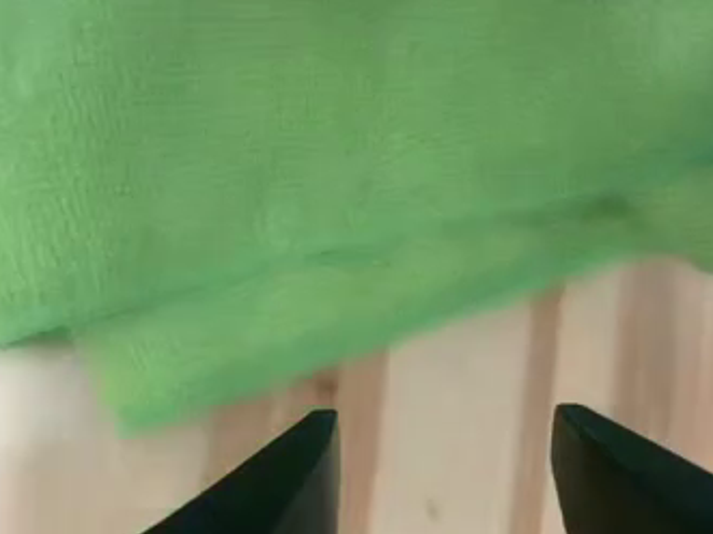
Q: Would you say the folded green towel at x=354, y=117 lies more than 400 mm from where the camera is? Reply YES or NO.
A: NO
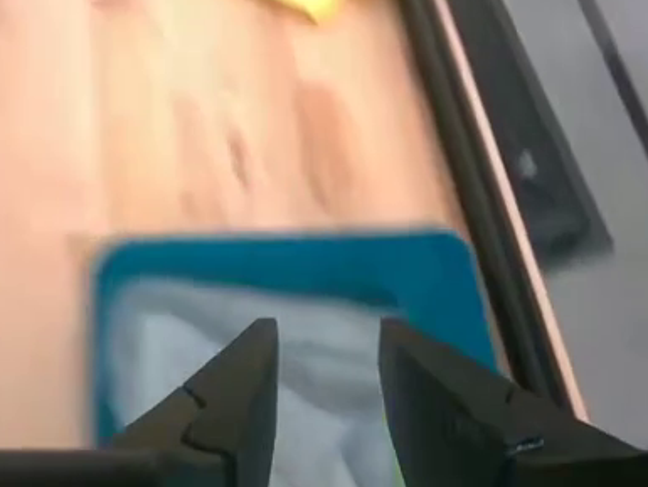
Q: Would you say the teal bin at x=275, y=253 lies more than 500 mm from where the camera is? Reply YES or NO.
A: NO
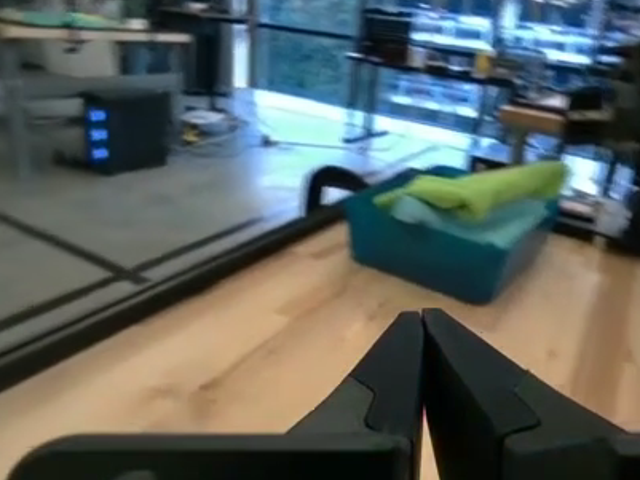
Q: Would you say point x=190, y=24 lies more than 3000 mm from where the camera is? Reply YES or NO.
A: YES
